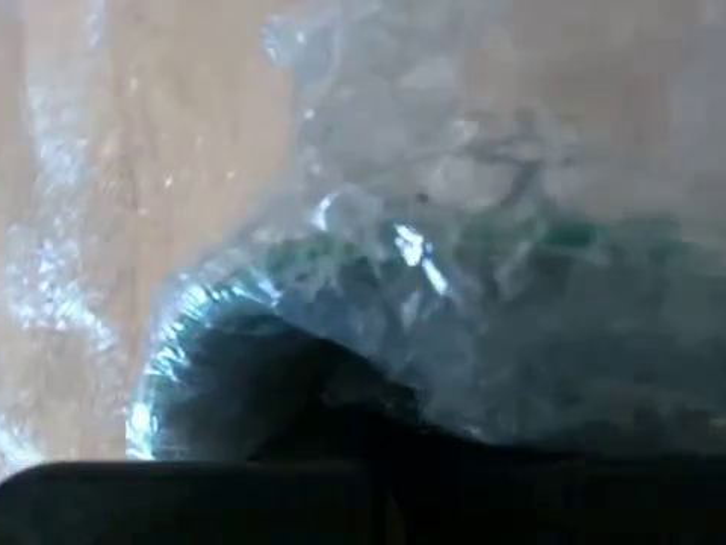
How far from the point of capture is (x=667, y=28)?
0.106m

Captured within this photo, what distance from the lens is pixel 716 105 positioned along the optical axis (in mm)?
106

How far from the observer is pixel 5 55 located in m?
0.160

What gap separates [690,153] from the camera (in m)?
0.109

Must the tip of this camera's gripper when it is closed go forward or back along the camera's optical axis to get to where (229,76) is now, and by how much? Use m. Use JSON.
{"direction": "forward", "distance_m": 0.030}

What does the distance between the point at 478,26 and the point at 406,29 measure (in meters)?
0.018

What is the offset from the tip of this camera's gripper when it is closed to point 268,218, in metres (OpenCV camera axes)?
(-0.034, -0.035, 0.033)

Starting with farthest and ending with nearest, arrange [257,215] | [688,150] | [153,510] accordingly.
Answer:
[257,215] → [688,150] → [153,510]

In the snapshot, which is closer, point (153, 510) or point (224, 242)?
point (153, 510)

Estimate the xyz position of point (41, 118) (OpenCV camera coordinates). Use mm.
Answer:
(-108, -52, 160)

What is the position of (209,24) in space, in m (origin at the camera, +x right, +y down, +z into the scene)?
(-0.044, -0.071, 0.139)

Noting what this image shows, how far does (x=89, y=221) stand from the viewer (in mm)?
160

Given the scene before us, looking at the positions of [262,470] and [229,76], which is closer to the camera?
[262,470]

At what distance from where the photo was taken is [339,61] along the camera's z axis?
13.0cm

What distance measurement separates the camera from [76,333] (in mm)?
167

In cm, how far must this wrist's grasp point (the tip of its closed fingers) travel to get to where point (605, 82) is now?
7.8

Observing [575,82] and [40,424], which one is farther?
[40,424]

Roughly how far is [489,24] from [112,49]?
112 mm

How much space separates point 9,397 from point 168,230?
0.101 metres

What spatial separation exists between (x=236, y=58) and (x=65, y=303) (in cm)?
10.3

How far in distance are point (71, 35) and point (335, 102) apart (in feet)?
0.302

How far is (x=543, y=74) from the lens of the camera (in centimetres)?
11.5

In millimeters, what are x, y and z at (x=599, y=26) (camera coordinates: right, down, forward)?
(53, -55, 112)

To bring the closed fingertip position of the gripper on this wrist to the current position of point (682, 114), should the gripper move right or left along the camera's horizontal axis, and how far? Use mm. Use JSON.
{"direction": "right", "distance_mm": 63}

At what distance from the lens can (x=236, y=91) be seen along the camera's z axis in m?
0.140

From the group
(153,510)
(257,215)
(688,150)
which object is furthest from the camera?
(257,215)
